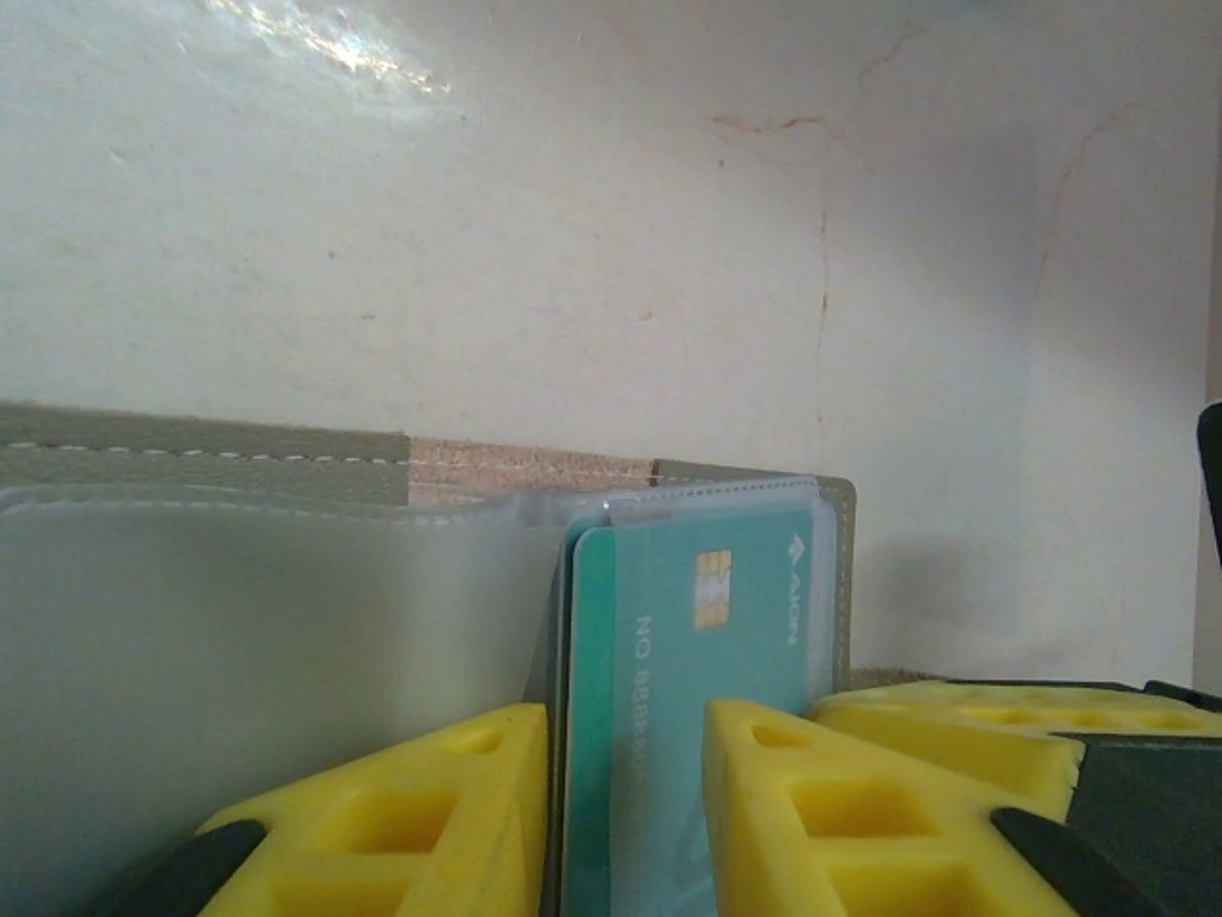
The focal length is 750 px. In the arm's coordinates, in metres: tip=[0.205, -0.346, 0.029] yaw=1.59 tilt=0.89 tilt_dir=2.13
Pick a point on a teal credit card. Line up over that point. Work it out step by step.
Teal credit card: pixel (694, 602)
Going straight down, the gripper lands at: (595, 726)
Error right in the image ≈ 0.022 m
Error up in the image ≈ 0.013 m
Image right, in the arm's axes = (cos(yaw), sin(yaw)) = (cos(1.59), sin(1.59)) = (-0.019, 1.000)
Image up, in the arm's axes = (-sin(yaw), cos(yaw)) = (-1.000, -0.019)
Move = error right × image right + error up × image up = 0.022 × (-0.019, 1.000) + 0.013 × (-1.000, -0.019) = (-0.013, 0.022) m
Goal = tip + move = (0.205, -0.346) + (-0.013, 0.022) = (0.192, -0.324) m
Distance to move = √((-0.013)² + 0.022²) = 0.026 m
Lined up to begin with (within 0.02 m)? 0.026 ≥ 0.02, so no
